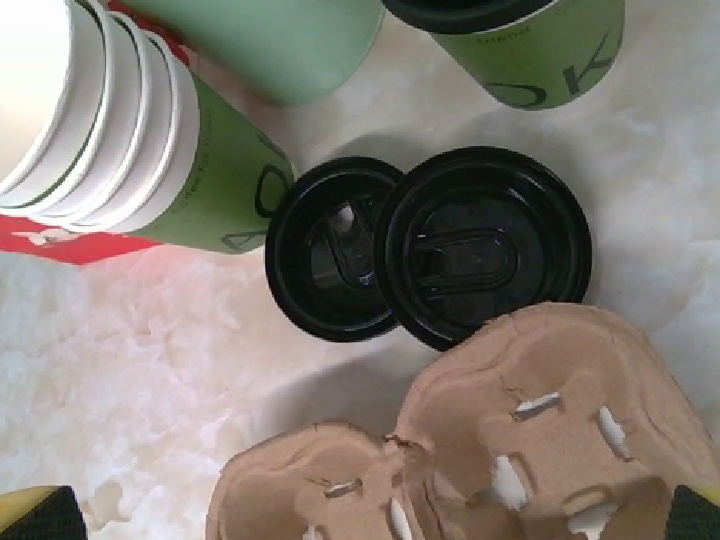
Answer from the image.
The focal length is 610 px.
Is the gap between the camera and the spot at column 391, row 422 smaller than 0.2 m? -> No
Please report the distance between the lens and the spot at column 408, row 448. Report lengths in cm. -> 24.2 cm from the camera.
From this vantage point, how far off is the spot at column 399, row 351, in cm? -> The spot at column 399, row 351 sits about 29.4 cm away.
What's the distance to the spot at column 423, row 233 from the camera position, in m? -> About 0.268 m.
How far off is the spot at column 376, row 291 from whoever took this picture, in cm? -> 29.6 cm from the camera.
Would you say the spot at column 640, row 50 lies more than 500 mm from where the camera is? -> No
